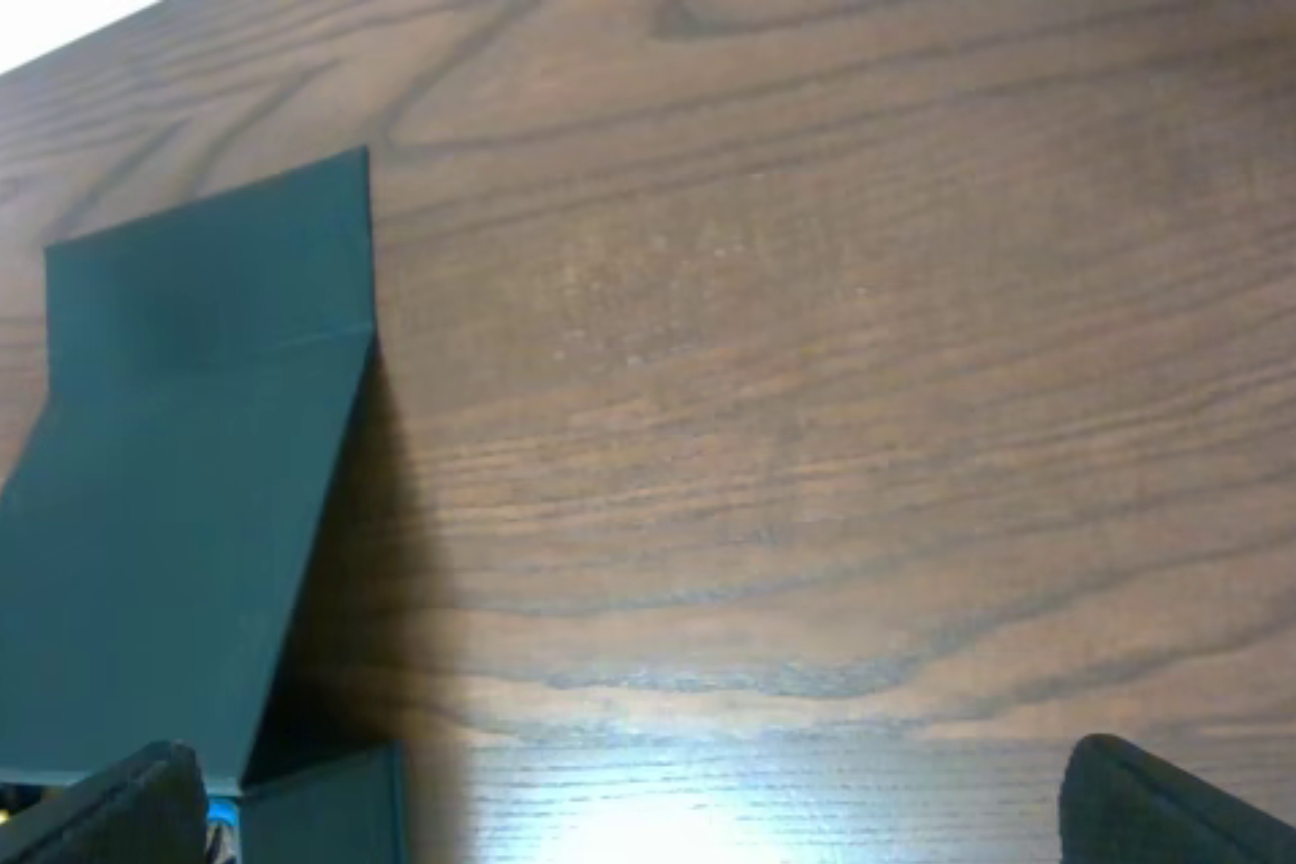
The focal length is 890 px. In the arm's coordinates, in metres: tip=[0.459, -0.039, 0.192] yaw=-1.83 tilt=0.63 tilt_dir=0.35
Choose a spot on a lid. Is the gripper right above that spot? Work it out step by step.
Lid: pixel (104, 642)
Where the gripper would land: (866, 636)
Gap right in the picture ~ -0.272 m
Gap up in the picture ~ -0.008 m
Picture right, in the arm's axes = (cos(yaw), sin(yaw)) = (cos(-1.83), sin(-1.83)) = (-0.256, -0.967)
Picture up, in the arm's axes = (-sin(yaw), cos(yaw)) = (0.967, -0.256)
Move = gap right * picture right + gap up * picture up = -0.272 * (-0.256, -0.967) + (-0.008) * (0.967, -0.256) = (0.062, 0.265) m
Target = tip + move = (0.459, -0.039) + (0.062, 0.265) = (0.521, 0.226) m
Distance to move = sqrt(0.062**2 + 0.265**2) = 0.272 m
Lined up (within 0.02 m)? 0.272 >= 0.02, so no
